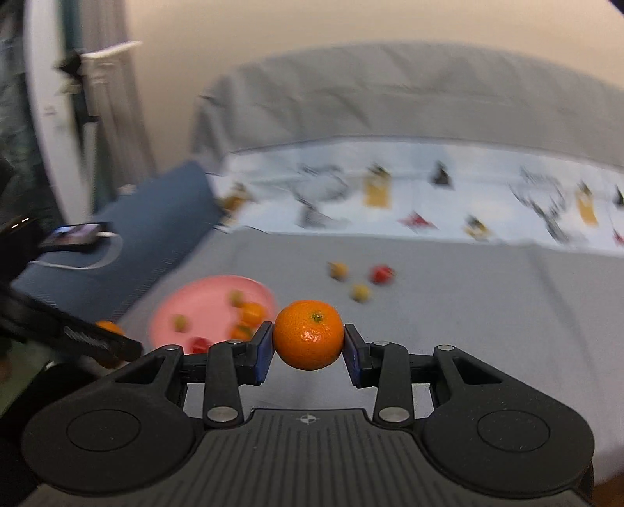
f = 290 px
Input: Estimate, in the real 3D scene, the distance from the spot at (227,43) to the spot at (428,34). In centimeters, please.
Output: 64.9cm or so.
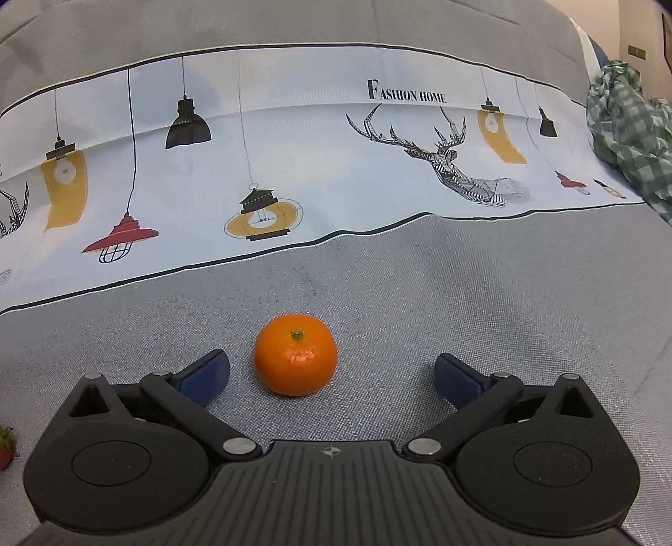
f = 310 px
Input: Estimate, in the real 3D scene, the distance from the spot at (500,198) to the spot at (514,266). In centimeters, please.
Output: 14.1cm or so.
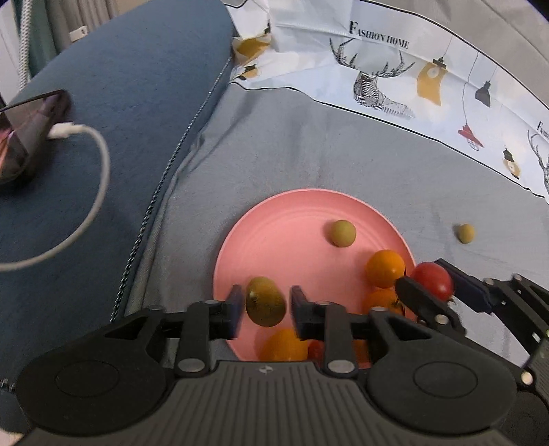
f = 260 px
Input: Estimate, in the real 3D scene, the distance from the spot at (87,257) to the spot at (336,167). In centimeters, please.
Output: 28.8cm or so.
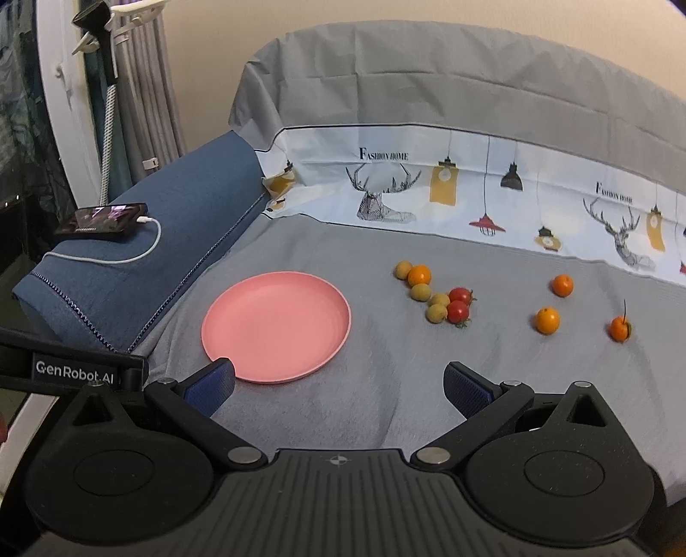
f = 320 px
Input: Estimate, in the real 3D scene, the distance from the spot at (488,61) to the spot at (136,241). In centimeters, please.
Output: 77.5cm or so.
